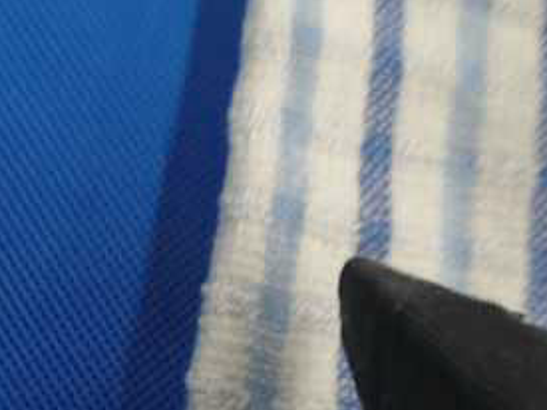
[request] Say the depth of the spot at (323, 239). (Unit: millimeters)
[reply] The spot at (323, 239) sits about 183 mm away.
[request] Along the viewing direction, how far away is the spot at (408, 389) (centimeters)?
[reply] About 13.9 cm.
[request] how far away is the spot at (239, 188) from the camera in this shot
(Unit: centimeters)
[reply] That's 18.4 cm.
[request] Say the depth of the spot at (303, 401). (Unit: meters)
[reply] I'd say 0.177 m.
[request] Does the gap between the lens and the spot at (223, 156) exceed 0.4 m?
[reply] No.
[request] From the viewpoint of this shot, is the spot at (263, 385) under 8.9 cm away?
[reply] No.
